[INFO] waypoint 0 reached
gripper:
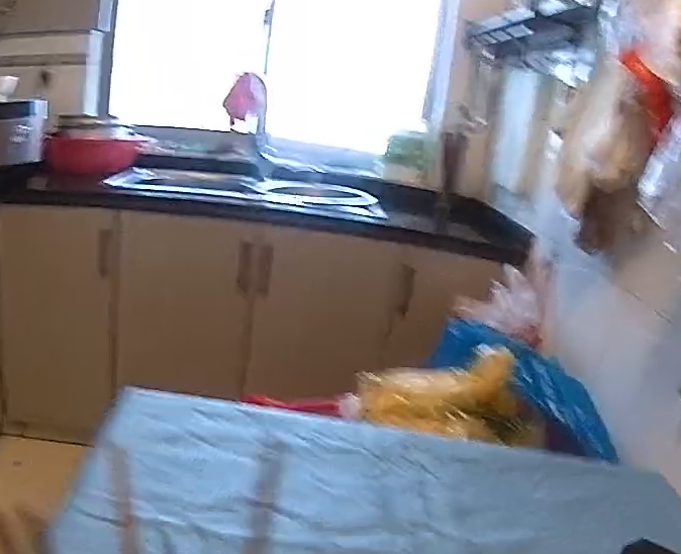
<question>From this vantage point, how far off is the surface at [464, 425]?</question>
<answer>Approximately 100cm.</answer>
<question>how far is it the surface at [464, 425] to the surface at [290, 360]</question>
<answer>Approximately 75cm.</answer>
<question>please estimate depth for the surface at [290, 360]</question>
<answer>Approximately 167cm.</answer>
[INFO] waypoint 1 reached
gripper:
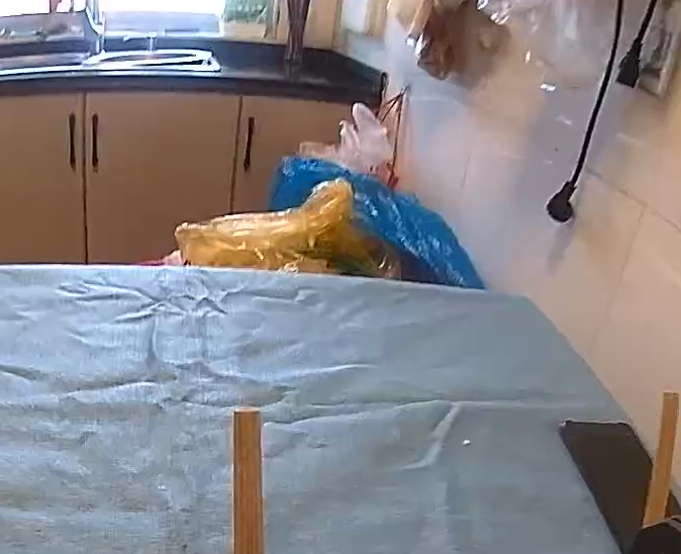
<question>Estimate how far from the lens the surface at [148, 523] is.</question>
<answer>Approximately 31cm.</answer>
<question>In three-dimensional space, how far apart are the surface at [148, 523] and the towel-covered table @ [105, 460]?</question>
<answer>Approximately 6cm.</answer>
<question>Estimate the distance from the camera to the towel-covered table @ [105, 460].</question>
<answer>Approximately 35cm.</answer>
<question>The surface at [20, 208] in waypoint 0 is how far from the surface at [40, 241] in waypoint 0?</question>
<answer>Approximately 11cm.</answer>
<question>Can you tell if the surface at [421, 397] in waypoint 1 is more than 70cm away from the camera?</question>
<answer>No.</answer>
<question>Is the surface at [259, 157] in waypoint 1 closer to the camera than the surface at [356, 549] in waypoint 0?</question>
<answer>No.</answer>
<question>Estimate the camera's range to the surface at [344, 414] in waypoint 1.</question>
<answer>Approximately 44cm.</answer>
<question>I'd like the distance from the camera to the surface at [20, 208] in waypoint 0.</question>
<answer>Approximately 150cm.</answer>
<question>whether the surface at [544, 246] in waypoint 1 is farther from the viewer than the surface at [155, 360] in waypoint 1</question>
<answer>Yes.</answer>
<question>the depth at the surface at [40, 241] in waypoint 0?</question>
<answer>Approximately 153cm.</answer>
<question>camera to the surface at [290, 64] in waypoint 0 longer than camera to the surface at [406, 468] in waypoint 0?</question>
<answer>Yes.</answer>
